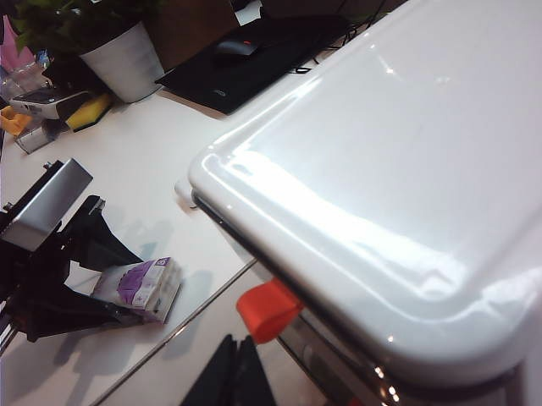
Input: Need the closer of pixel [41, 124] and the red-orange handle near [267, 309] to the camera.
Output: The red-orange handle near [267, 309]
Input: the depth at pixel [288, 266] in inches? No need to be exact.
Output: 4 inches
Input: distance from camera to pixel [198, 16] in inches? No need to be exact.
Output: 36 inches
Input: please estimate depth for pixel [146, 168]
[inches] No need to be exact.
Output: 23 inches
